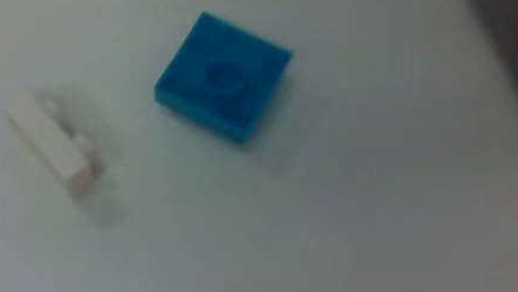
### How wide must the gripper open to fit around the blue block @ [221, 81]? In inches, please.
1.2 inches

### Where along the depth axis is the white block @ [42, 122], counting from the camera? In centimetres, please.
21.6 centimetres

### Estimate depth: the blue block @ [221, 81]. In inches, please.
8.5 inches

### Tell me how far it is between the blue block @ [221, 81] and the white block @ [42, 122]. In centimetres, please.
5.5 centimetres

